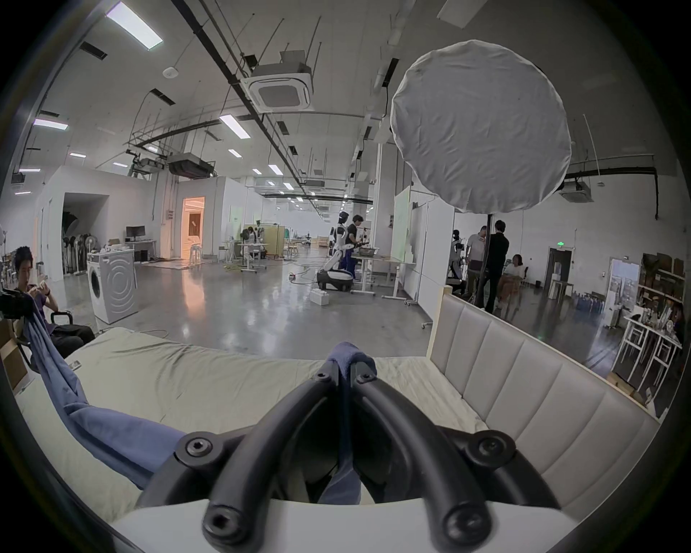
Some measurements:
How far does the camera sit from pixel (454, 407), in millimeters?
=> 593mm
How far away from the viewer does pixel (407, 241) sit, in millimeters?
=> 3604mm
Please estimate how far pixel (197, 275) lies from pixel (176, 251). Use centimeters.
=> 284.4cm
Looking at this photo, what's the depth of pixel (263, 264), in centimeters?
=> 591.5cm
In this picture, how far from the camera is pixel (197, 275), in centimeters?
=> 420.3cm
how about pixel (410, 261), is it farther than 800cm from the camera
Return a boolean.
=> False
